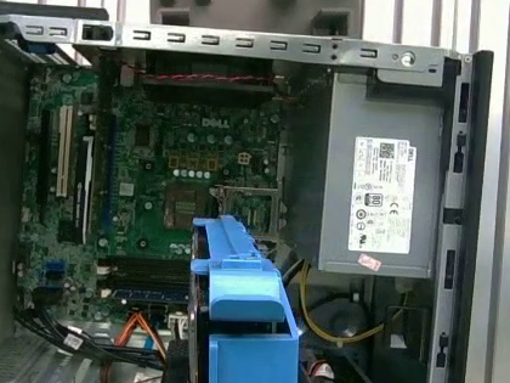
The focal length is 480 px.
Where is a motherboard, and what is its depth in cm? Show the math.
Location: (126, 164)
Endpoints: (23, 188), (281, 207)
Size in the image = √((281 - 23)² + (207 - 188)²) = 259 px
True size ≈ 24.7 cm
Distance from the camera = focal length × true size / size in the image = 480 × 24.7 / 259 = 45.8 cm
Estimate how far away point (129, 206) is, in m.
0.467
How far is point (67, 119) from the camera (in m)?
0.449
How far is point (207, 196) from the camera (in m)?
0.467
